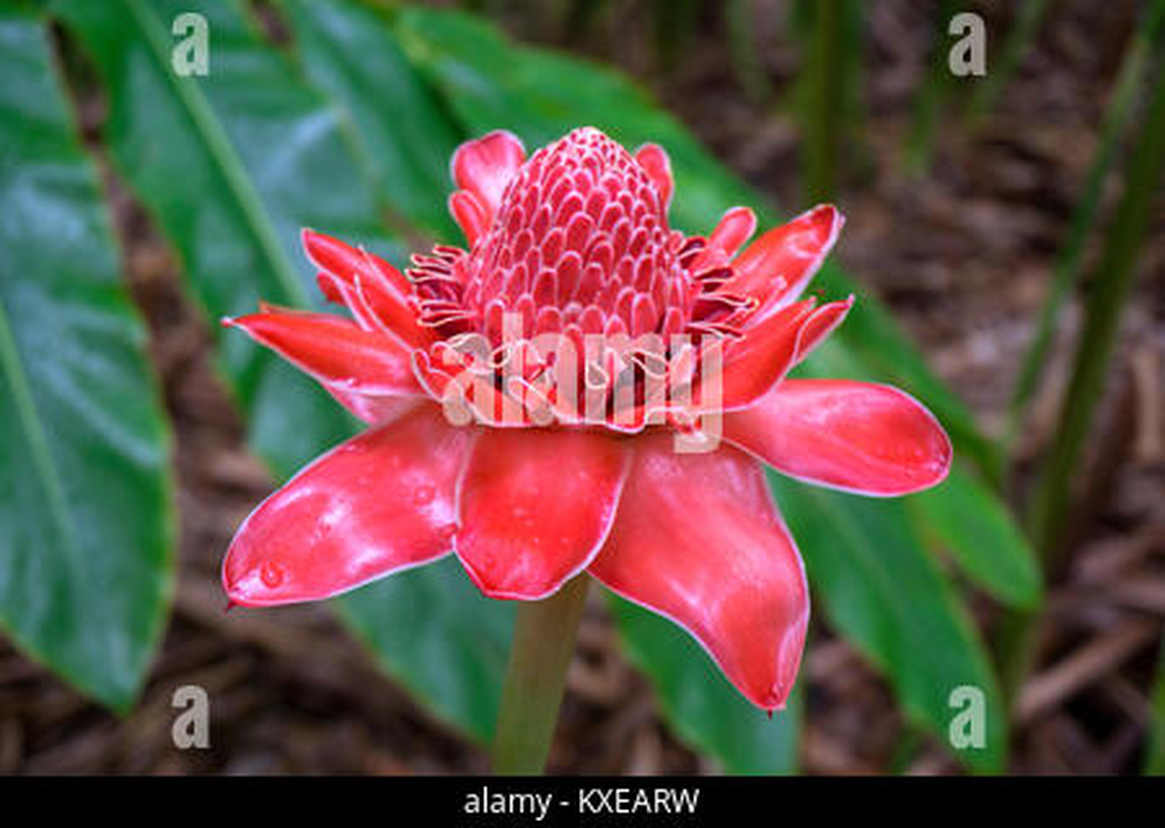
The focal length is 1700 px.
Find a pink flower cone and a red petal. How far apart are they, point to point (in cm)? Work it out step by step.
Pink flower cone: at (581, 404), depth ~ 35.3 cm
Red petal: at (713, 562), depth ~ 33.2 cm
Offset across the image ~ 4.0 cm
Depth offset = 35.3 - 33.2 = 2.1 cm
Distance = sqrt(offset across the image**2 + depth offset**2) = sqrt(4.0**2 + 2.1**2) = 4.5 cm
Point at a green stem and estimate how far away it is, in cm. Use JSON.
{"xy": [537, 679], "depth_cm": 37.9}
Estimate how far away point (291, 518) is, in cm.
33.3
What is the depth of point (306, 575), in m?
0.32
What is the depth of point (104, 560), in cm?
54.5
